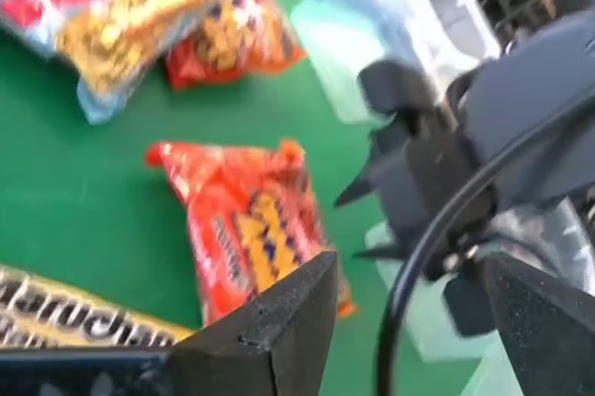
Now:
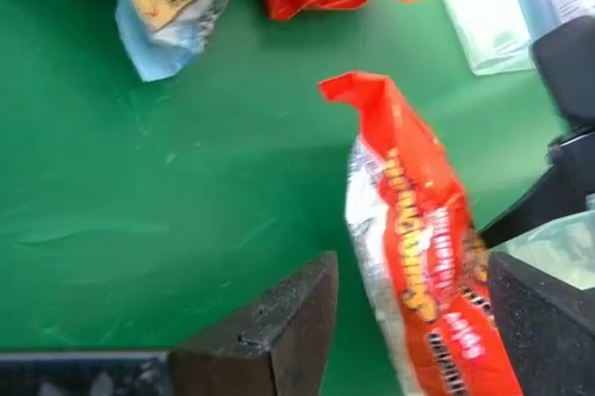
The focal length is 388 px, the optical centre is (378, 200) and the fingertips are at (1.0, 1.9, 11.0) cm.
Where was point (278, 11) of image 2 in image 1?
[178, 86]
